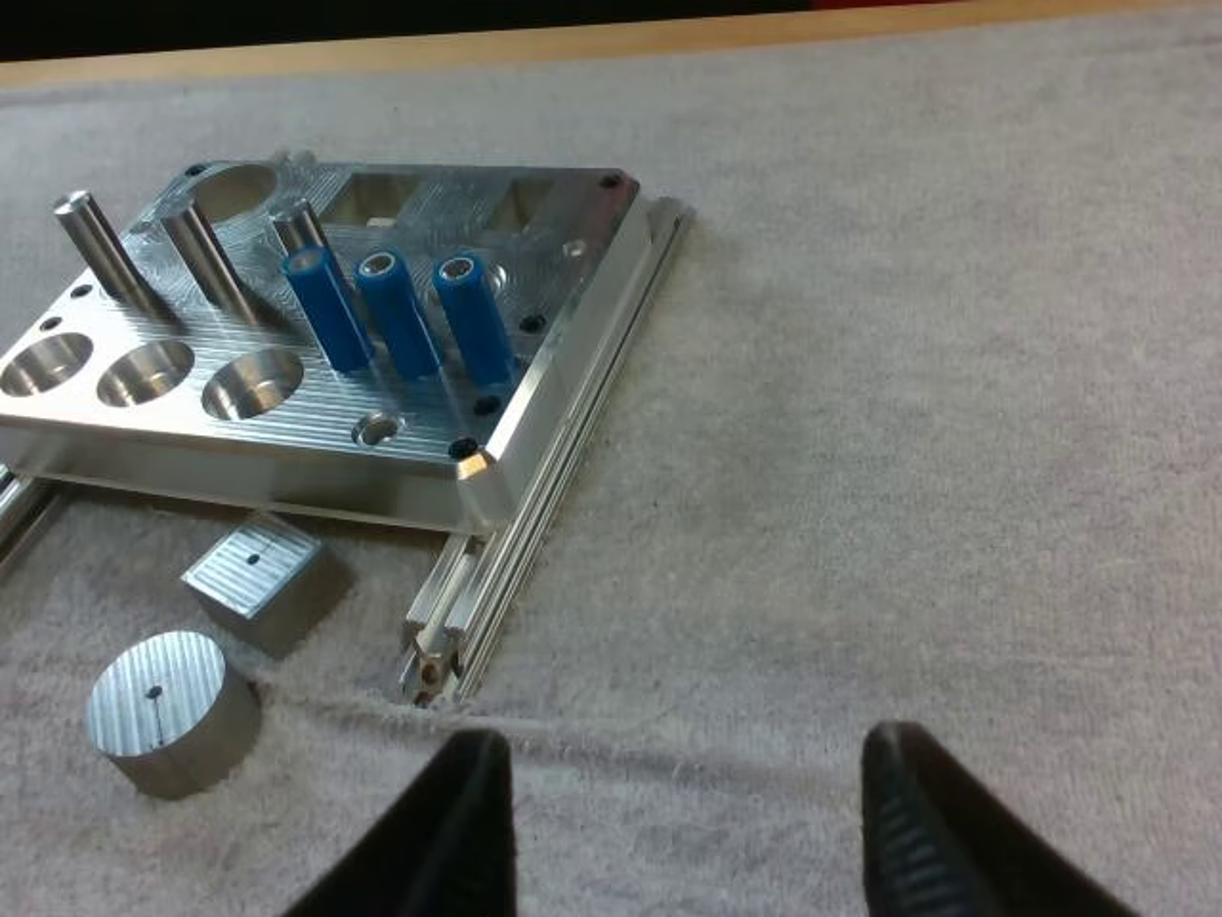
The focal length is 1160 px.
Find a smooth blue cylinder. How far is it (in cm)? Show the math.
Pixel: (384, 277)
Edge pixels: (372, 253), (421, 375)
Apparent span = sqrt((421 - 372)^2 + (375 - 253)^2) = 131 px
Physical span ≈ 4.9 cm
Depth = focal length * physical span / apparent span = 1160 * 4.9 / 131 = 43.4 cm
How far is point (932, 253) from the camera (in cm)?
52.1
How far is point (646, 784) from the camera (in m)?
0.367
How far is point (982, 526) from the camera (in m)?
0.412
